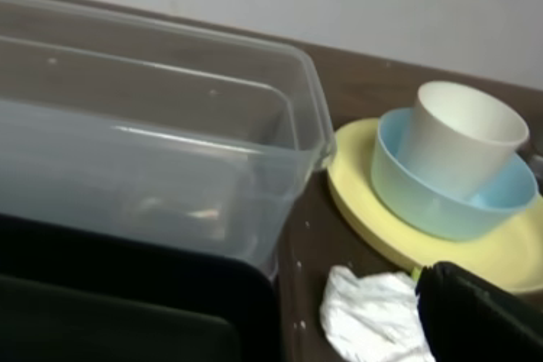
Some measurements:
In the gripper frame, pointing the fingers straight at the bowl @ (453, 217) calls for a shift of 17.4 cm right and 13.1 cm down.
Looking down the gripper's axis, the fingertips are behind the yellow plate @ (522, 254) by 19.2 cm.
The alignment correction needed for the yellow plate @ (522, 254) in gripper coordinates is 23.1 cm right and 16.3 cm down.
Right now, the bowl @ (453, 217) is 29.1 cm from the gripper tips.
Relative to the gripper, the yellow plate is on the right.
